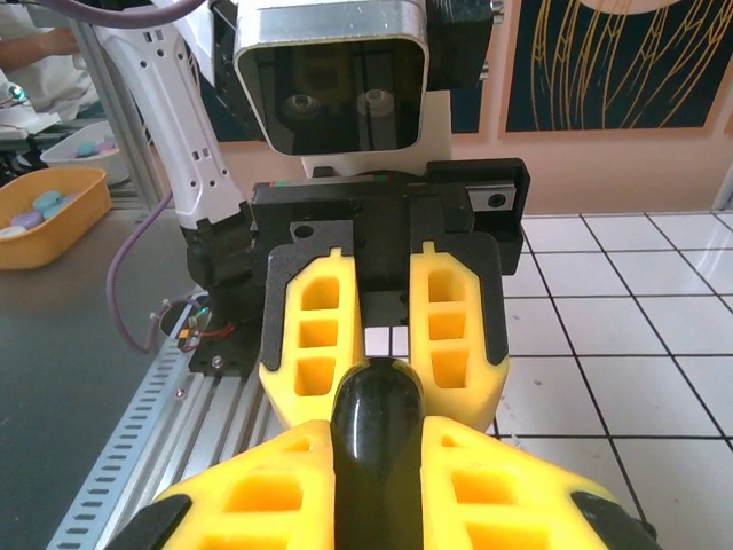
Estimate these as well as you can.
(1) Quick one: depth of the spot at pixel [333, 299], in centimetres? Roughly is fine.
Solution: Estimated at 14 cm.
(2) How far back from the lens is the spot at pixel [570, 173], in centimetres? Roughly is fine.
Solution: Looks like 76 cm.
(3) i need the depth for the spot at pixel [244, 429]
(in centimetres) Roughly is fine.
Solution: Maybe 44 cm.
